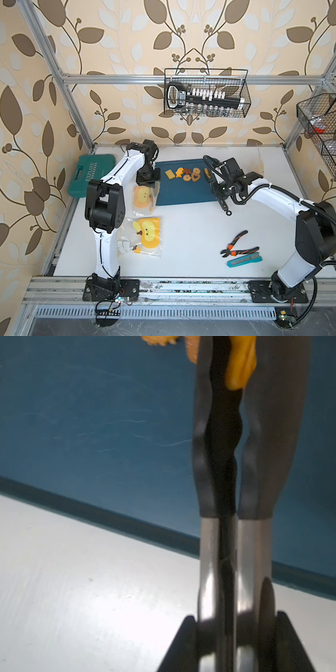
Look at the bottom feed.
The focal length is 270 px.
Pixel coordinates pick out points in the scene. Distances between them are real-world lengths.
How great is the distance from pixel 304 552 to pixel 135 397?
16.2 cm

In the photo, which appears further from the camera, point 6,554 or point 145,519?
point 6,554

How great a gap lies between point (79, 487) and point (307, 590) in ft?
0.584

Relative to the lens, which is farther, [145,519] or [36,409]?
[36,409]

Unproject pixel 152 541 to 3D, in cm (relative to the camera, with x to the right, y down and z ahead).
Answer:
(-0.9, 2.5, 20.4)

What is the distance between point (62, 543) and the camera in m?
0.235

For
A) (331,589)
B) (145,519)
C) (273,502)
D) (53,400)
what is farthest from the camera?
(53,400)

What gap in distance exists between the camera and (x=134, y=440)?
20.9 centimetres

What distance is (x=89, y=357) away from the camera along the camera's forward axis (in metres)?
0.220

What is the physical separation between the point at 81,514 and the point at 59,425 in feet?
0.222

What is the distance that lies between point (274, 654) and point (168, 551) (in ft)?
0.426

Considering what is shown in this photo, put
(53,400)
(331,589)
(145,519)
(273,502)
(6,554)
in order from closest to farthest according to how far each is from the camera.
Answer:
(273,502)
(331,589)
(145,519)
(53,400)
(6,554)

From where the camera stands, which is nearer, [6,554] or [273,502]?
[273,502]

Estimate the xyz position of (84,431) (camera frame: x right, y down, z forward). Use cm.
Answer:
(-6.1, -5.2, 22.2)

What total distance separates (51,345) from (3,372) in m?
0.045

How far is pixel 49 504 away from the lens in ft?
0.759

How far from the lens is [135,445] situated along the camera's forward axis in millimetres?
209

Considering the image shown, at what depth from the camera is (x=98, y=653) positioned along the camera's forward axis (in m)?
0.227

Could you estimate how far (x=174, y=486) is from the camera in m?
0.200

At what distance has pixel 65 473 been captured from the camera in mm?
228

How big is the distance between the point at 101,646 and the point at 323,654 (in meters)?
0.160

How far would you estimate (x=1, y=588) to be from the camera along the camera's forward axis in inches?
9.96

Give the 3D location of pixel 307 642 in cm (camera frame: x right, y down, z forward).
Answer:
(9.5, 8.9, 17.6)
